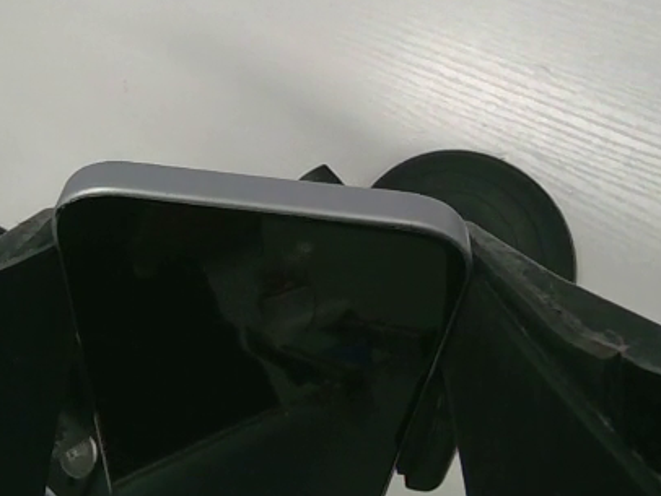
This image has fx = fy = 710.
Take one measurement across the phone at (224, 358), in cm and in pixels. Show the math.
Actual size ≈ 6.4 cm
Edges: (79, 343), (427, 380)
Apparent size = √((427 − 79)² + (380 − 343)²) = 350 px
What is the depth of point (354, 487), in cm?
14.8
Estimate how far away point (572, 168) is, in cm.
33.4
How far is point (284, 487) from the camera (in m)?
0.150
